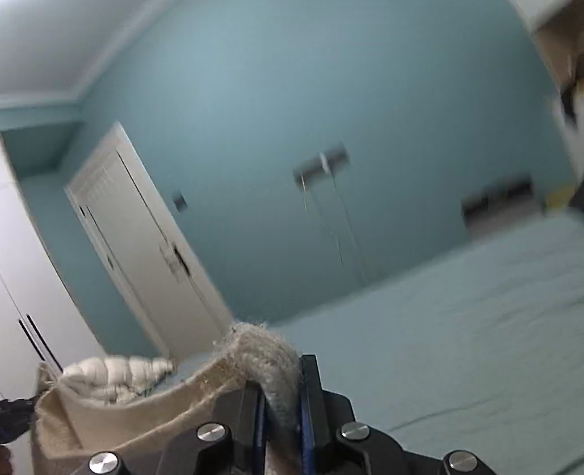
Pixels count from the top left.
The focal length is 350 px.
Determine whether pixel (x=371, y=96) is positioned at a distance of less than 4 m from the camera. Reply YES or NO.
YES.
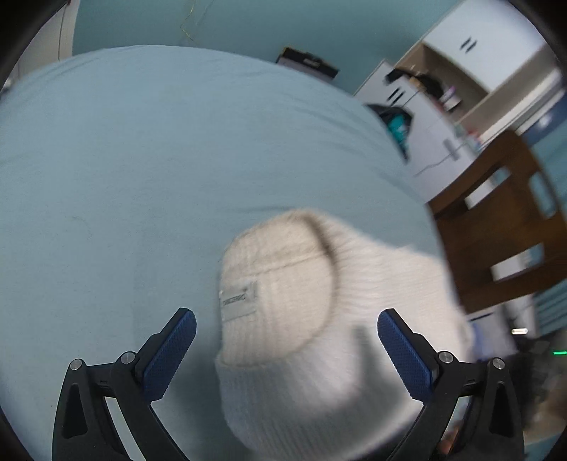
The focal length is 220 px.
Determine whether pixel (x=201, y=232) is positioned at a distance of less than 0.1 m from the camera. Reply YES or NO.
NO.
